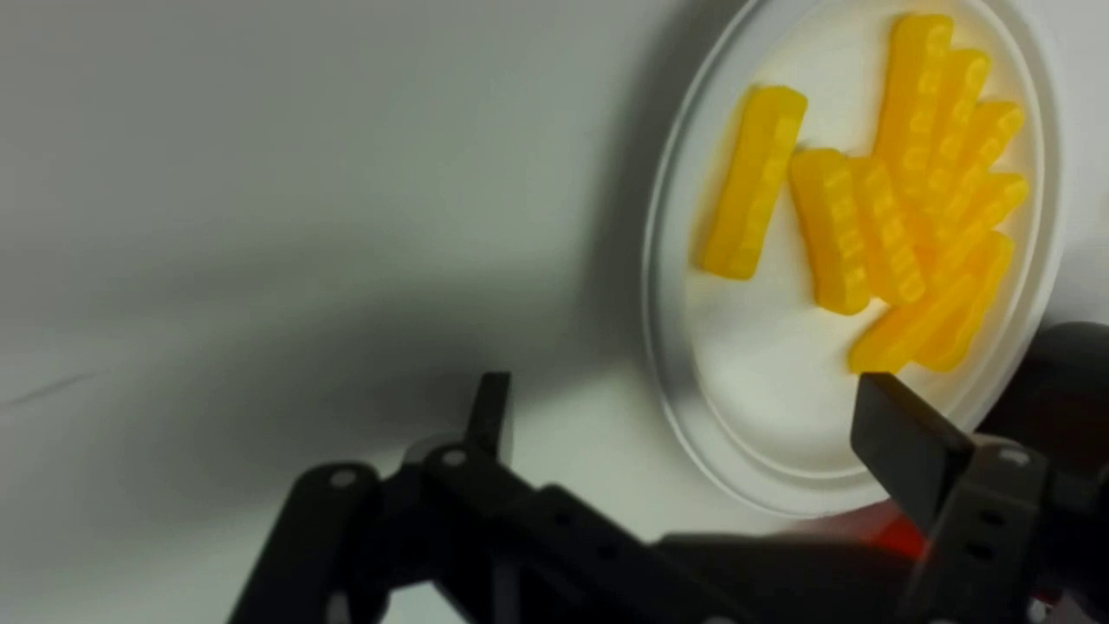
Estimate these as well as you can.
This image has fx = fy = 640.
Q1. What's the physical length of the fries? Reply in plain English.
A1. close to 5.1 cm

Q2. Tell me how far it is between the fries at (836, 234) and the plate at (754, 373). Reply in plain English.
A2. approx 5.1 cm

